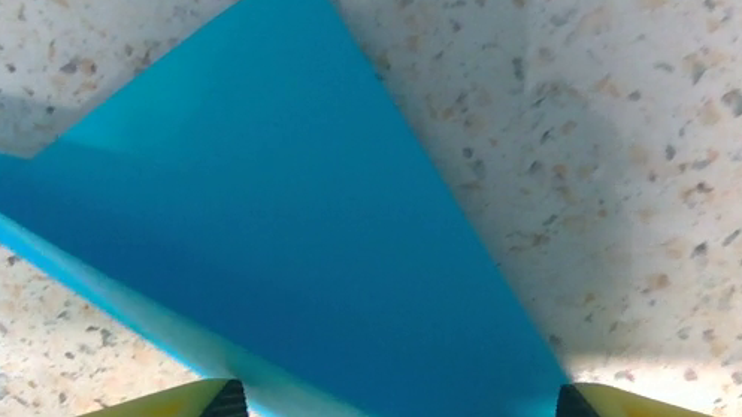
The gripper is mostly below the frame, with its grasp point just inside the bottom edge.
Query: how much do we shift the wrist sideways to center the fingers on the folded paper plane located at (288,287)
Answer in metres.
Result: Left: 0.019 m.
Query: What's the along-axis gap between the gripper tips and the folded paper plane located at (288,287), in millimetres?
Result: 13 mm.
